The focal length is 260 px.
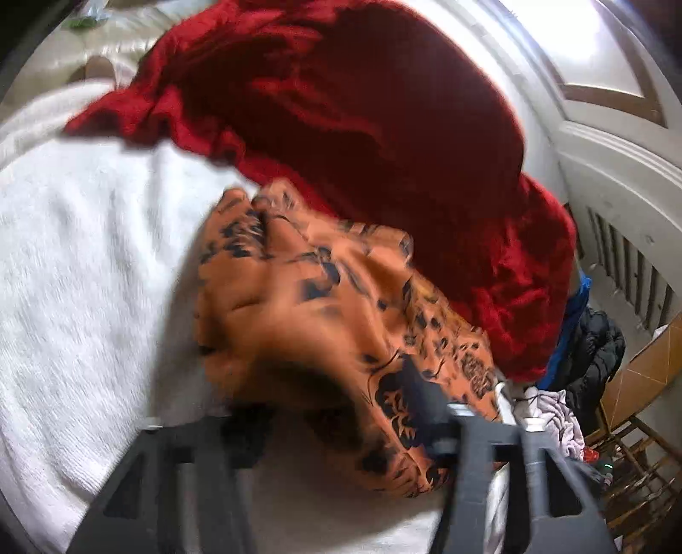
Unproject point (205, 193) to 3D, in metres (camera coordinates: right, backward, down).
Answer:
(-0.131, -0.219, -0.097)

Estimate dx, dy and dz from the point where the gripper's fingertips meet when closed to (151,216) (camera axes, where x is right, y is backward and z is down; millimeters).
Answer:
(-150, -32, -96)

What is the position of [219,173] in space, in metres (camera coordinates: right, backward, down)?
(-0.134, -0.247, -0.132)

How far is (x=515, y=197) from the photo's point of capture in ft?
1.77

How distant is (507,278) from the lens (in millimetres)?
520

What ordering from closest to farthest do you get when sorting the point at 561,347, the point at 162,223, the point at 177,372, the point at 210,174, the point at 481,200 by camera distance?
1. the point at 177,372
2. the point at 162,223
3. the point at 210,174
4. the point at 481,200
5. the point at 561,347

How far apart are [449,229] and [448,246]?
0.03 m

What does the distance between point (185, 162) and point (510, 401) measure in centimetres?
80.3

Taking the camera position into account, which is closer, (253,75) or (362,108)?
(253,75)

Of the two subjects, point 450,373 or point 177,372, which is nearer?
point 177,372

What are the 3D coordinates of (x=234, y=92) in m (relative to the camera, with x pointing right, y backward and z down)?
(-0.147, -0.263, -0.279)

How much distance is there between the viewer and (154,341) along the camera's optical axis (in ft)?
0.44

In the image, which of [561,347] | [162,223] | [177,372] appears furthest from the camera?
[561,347]

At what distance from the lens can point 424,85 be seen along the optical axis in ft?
1.15

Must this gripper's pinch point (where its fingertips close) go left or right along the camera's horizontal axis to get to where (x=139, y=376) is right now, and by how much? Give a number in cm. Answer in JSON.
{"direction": "left", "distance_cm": 12.1}

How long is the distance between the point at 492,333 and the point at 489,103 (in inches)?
20.36

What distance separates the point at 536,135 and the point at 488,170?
3.68 metres

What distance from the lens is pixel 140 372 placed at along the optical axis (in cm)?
12.0

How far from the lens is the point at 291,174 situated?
0.32 metres

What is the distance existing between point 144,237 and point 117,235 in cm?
2.3

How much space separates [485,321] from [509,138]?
1.446ft

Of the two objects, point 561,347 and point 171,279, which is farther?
point 561,347

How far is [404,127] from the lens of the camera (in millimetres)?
364

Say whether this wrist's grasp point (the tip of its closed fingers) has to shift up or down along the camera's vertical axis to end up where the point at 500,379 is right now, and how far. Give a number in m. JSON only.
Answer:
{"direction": "down", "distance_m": 0.176}

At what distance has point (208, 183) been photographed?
0.23m

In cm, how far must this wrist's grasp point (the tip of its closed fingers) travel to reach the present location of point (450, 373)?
21.6

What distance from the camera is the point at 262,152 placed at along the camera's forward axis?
30.5 centimetres
